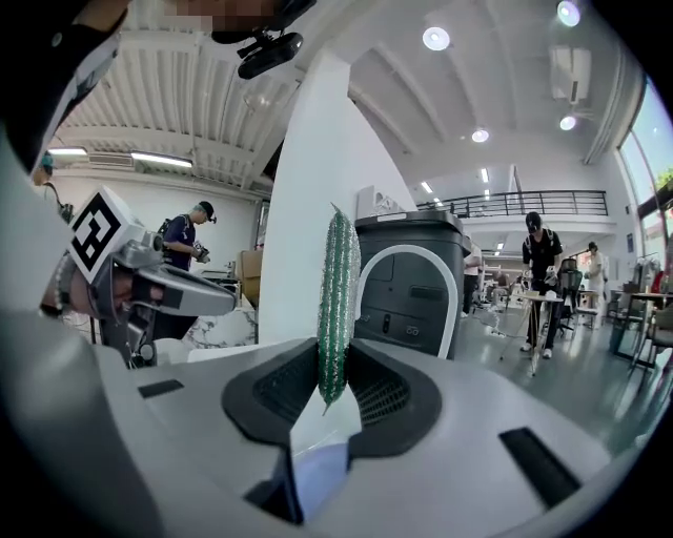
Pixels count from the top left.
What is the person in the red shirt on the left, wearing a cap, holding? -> The shirt is dark blue, not red; they're holding a small device
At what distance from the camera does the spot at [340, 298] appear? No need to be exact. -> approximately 10 centimeters
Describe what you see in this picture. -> A gripper holds a long green object in front of a dark grey bin-like container, with several people standing in a bright, high-ceilinged workspace behind it.
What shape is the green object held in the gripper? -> Long and narrow, with pointed ends
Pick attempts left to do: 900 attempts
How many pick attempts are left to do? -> There are 900 pick attempts left to do.
